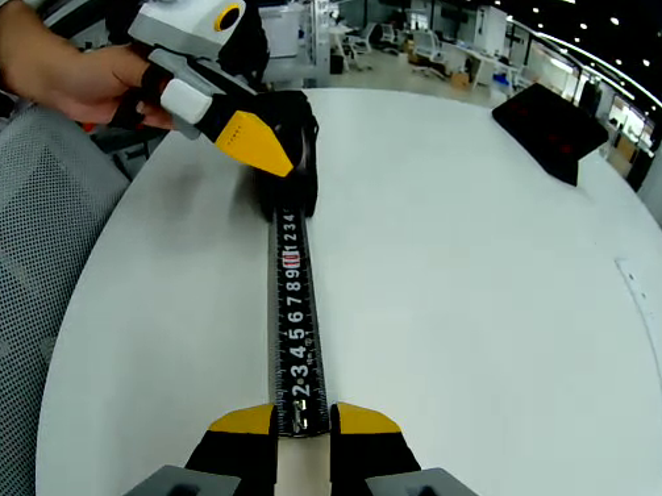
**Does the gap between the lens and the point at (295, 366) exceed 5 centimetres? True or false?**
True

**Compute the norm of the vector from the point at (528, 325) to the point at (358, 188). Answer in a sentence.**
The direct distance between the point at (528, 325) and the point at (358, 188) works out to 17.9 centimetres.

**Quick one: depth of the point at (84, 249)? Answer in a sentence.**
The distance from the camera to the point at (84, 249) is 19.3 centimetres.

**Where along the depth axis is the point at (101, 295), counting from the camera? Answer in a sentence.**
The distance between the lens and the point at (101, 295) is 15.5 centimetres.

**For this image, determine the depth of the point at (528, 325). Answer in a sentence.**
Seen from the camera, the point at (528, 325) lies at a depth of 15.8 centimetres.

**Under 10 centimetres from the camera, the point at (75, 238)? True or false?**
False

